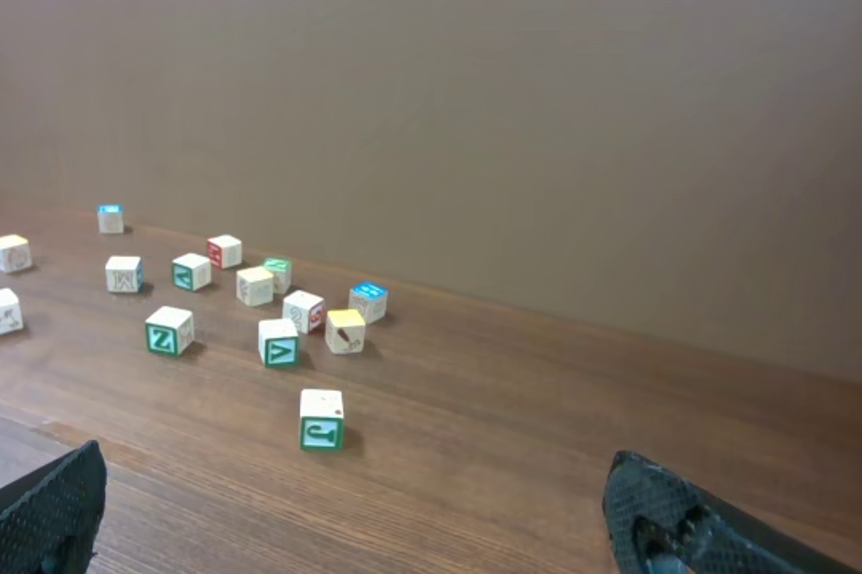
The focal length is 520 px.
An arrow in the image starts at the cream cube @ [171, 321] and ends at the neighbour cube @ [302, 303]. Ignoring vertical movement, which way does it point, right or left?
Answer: Right
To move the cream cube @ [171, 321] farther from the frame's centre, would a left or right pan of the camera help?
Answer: Right
